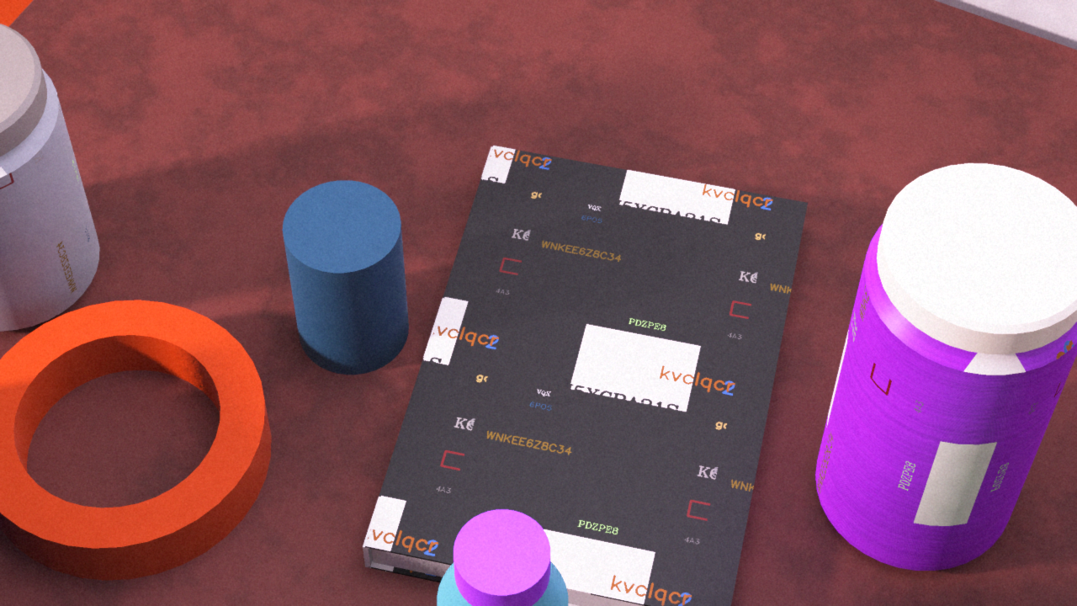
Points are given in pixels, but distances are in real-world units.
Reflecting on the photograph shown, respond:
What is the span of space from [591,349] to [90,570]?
0.670ft

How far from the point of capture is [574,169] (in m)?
0.81

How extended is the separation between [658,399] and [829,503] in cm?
7.5

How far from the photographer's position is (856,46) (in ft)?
2.86

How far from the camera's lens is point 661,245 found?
2.571ft

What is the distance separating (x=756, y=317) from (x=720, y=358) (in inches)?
0.97

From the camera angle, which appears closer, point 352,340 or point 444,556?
point 444,556

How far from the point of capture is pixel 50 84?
72.5cm

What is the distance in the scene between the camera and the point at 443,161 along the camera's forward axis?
83.0 cm

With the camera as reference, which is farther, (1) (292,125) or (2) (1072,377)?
(1) (292,125)

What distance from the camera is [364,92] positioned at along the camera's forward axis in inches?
33.56

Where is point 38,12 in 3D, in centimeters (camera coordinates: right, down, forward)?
(-22.5, -13.1, 87.9)

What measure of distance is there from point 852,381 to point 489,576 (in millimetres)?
148

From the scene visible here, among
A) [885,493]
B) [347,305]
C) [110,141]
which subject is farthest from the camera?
[110,141]

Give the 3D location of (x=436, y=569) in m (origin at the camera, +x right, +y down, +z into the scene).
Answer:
(-0.037, 0.097, 0.708)

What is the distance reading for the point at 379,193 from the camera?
73.3 cm

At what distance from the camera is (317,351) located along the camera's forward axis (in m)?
0.76

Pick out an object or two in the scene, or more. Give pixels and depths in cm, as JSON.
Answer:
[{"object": "book", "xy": [597, 380], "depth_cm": 74.5}, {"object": "cylinder", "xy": [347, 276], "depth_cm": 71.3}]
